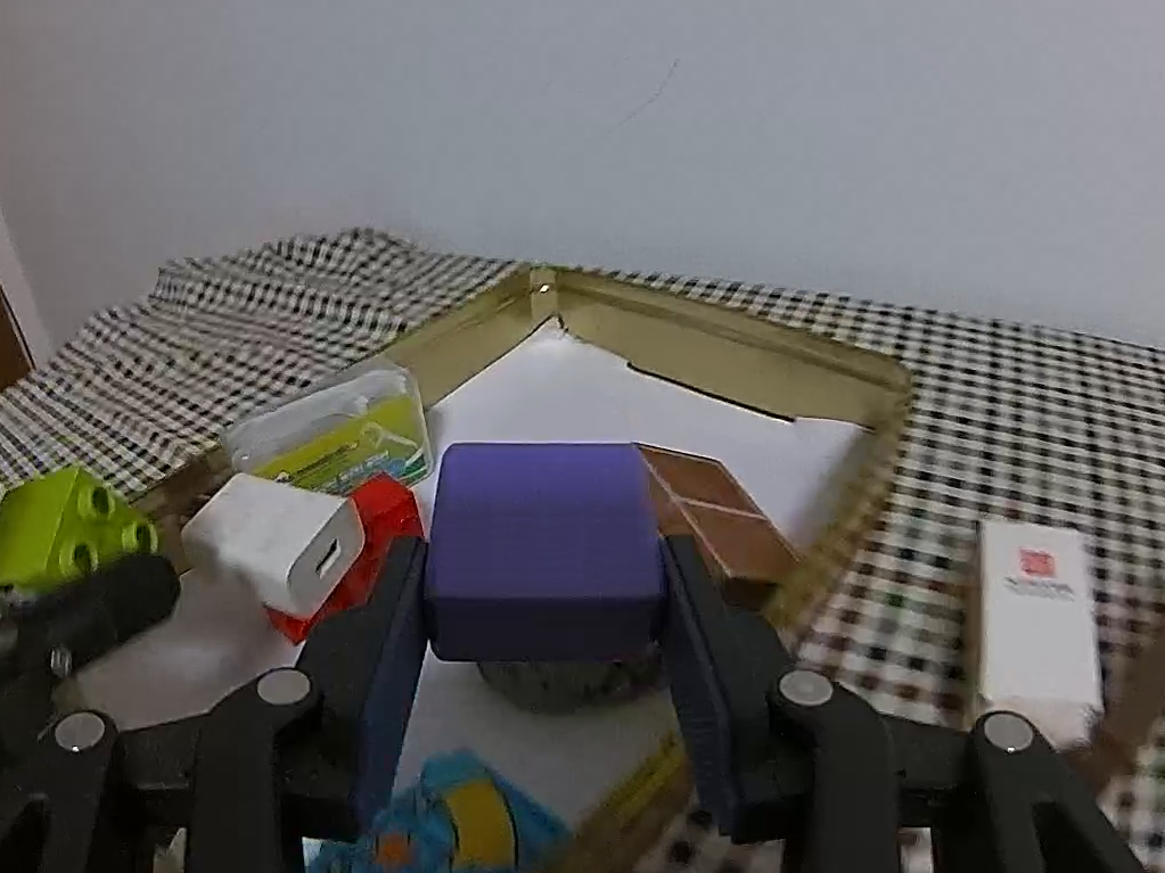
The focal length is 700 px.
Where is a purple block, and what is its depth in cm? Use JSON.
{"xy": [544, 552], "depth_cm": 11.6}
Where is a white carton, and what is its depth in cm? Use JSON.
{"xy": [1038, 608], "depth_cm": 16.3}
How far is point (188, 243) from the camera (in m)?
0.843
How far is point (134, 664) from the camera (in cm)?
23.0
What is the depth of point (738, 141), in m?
0.441
